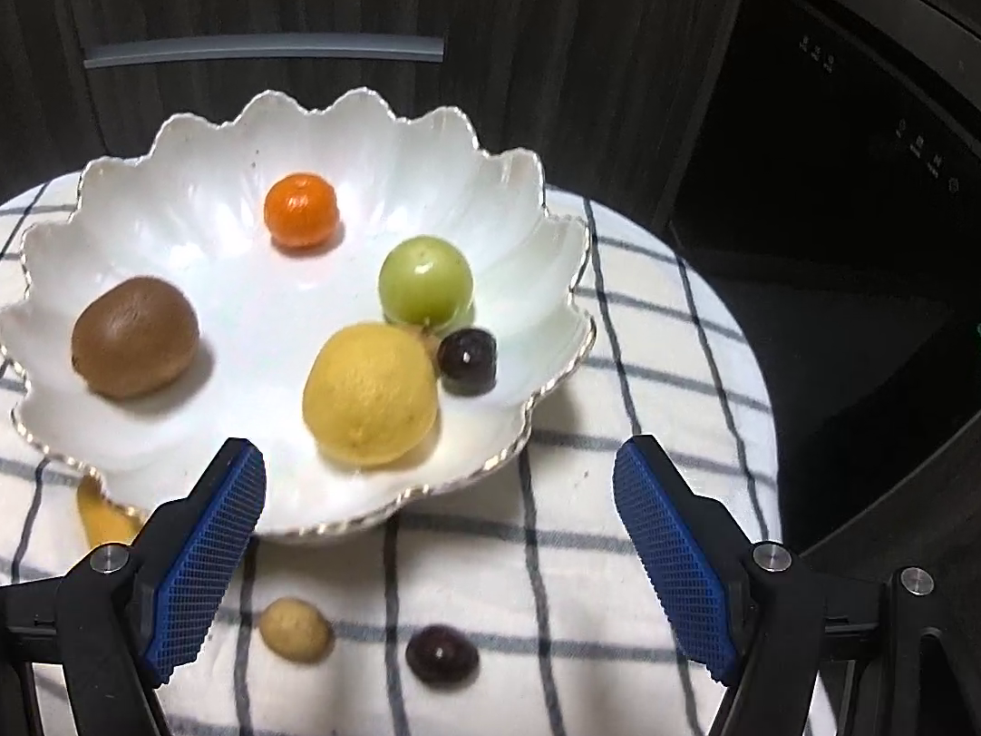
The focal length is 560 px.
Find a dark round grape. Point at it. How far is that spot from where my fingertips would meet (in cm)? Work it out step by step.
Where the fingertips would meet: at (442, 447), depth ~ 12.9 cm
Dark round grape: at (466, 359), depth ~ 25.0 cm
Ahead = object depth - fingertip depth = 25.0 - 12.9 = 12.1 cm
Right of the fingertips ~ 1.2 cm
Down from the fingertips ~ -0.7 cm
Distance = sqrt(ahead**2 + right**2 + down**2) = sqrt(12.1**2 + 1.2**2 + (-0.7)**2) = 12.2 cm
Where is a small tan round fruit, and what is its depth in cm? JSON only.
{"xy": [296, 630], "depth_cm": 17.5}
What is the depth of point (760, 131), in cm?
60.7
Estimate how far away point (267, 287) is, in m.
0.31
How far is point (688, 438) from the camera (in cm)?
26.6
